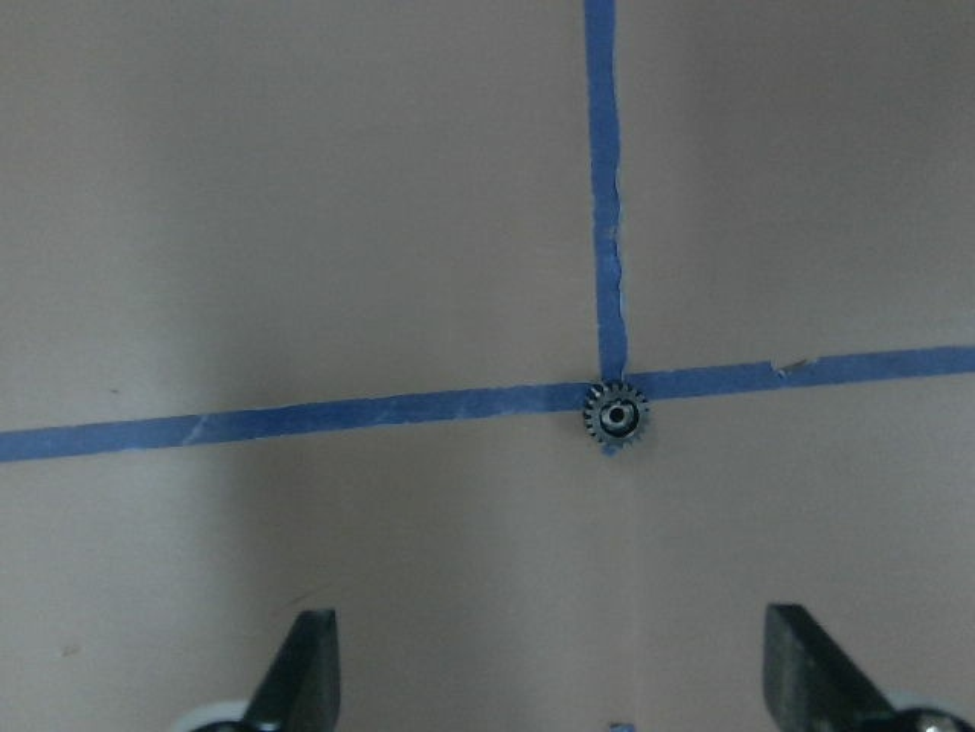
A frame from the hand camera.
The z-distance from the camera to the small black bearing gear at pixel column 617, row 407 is 24.0 cm.
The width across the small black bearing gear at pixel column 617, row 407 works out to 2.2 cm.
